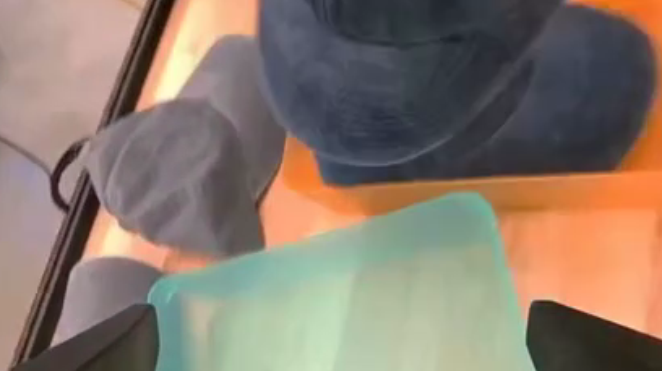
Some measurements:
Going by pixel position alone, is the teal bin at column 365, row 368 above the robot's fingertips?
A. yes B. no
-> B. no
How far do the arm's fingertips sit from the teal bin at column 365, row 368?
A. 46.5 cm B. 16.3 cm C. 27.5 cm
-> C. 27.5 cm
